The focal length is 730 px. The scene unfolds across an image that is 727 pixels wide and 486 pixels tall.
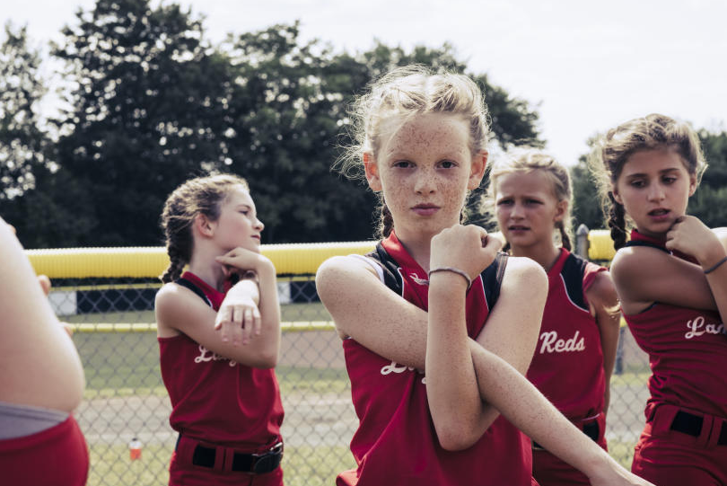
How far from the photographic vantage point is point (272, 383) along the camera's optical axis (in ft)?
11.7

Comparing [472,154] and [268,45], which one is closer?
[472,154]

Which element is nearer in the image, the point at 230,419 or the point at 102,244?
the point at 230,419

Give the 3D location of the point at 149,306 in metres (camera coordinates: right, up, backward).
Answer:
(-1.75, -0.52, -6.02)

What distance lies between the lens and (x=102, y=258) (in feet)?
14.9

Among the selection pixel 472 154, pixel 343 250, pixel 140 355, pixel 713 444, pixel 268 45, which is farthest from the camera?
pixel 268 45

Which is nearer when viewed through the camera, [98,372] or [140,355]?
[98,372]

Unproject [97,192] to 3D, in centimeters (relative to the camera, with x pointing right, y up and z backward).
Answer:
(-1411, 267, -3880)

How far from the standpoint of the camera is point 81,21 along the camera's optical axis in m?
40.8

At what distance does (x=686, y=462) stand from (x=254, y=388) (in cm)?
185

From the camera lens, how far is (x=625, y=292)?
119 inches

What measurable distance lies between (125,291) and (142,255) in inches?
124

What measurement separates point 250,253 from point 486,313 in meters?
1.95

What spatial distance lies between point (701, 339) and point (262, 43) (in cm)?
4590

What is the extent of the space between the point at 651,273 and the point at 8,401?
2.46 metres

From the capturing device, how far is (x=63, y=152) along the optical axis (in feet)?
130

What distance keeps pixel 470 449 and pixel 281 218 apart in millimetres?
40852

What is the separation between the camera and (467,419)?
1.63 m

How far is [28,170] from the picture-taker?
1527 inches

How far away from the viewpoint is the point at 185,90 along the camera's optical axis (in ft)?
136

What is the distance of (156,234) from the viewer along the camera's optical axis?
130ft

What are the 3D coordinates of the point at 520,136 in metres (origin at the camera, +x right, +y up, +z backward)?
(11.23, 7.66, -52.32)

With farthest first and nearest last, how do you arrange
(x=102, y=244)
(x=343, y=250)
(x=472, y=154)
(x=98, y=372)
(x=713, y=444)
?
(x=102, y=244) → (x=98, y=372) → (x=343, y=250) → (x=713, y=444) → (x=472, y=154)
